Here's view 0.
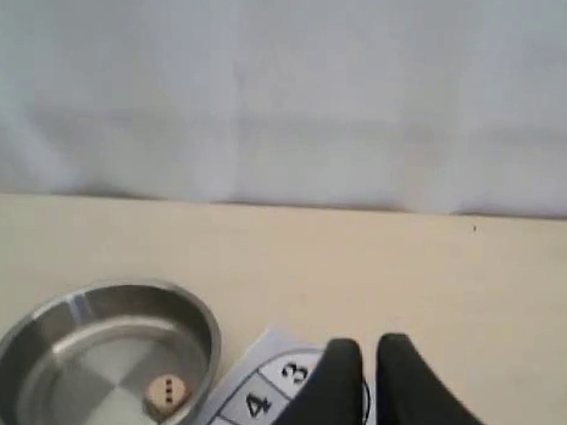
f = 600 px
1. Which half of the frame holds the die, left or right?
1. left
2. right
1. left
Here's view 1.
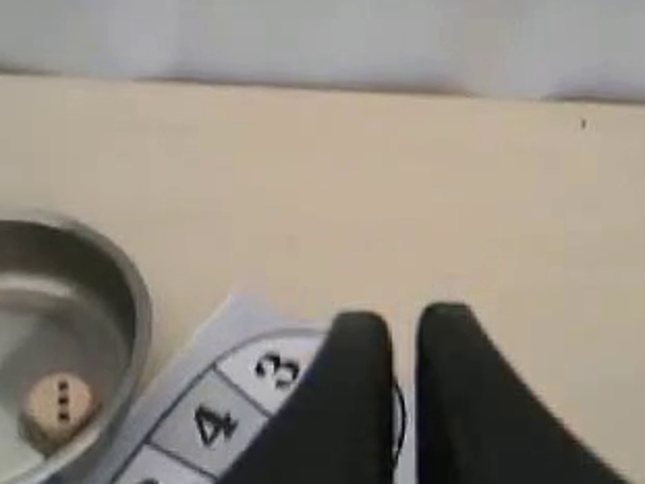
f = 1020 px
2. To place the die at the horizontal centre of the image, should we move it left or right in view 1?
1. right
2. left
1. right
